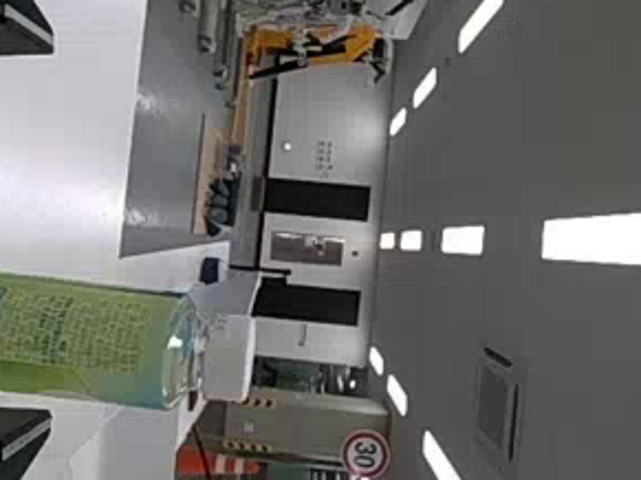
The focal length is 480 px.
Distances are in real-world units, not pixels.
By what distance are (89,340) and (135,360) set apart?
2.1cm

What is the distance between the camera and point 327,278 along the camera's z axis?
306.09 inches

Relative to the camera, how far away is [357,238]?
801.8cm

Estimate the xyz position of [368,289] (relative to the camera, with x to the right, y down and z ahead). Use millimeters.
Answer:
(789, 825, 8085)

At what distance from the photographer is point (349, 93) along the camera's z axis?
7.732m

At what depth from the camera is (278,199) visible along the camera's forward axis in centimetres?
725.4

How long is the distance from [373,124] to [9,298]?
807.8cm

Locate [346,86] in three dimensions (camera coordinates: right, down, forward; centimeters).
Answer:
(41.0, -247.8, 769.3)

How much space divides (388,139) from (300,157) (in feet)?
5.590

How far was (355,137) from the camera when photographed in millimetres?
7831

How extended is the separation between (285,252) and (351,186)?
152.1cm

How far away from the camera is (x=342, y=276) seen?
310.48 inches

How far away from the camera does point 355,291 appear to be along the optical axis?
26.096 feet

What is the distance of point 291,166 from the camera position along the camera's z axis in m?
7.321
